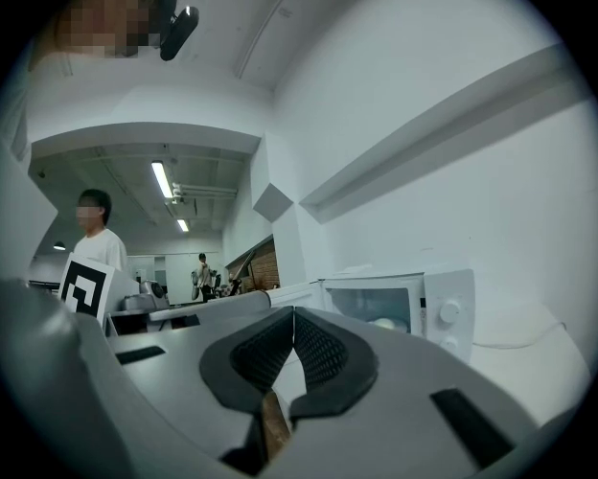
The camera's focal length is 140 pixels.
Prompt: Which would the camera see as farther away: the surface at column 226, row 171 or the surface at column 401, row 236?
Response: the surface at column 226, row 171

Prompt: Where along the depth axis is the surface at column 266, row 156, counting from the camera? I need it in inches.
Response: approx. 37.3 in

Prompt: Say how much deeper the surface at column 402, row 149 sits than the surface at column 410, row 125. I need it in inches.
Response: approx. 5.8 in

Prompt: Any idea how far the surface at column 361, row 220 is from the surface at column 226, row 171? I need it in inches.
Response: approx. 115.7 in

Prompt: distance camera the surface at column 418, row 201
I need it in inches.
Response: approx. 19.6 in

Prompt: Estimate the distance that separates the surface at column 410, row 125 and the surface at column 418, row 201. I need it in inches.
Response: approx. 12.1 in

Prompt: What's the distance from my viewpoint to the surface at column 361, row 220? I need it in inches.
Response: approx. 29.3 in

